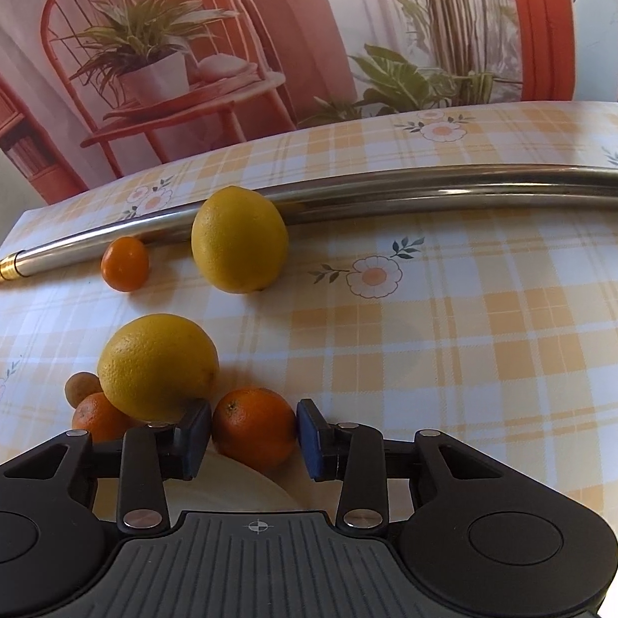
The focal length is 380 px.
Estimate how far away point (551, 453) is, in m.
0.114
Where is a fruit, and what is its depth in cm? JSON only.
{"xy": [252, 420], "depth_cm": 12.8}
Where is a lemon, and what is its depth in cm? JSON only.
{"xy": [239, 237], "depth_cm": 18.8}
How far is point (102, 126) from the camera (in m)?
0.662
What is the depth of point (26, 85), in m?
0.561
